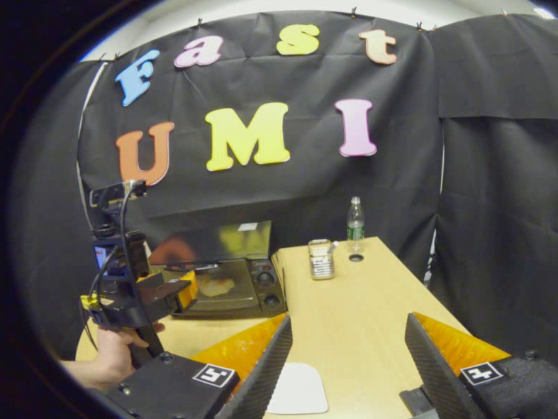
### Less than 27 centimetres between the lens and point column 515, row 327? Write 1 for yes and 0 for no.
0

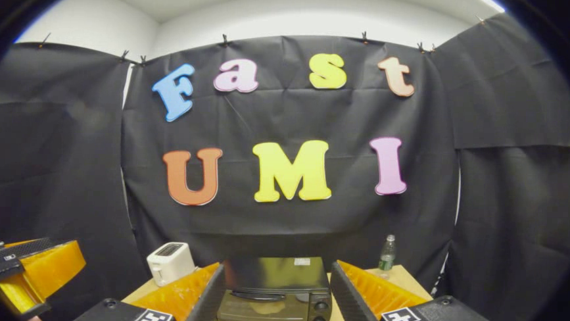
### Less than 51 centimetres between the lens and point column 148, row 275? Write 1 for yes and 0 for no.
0

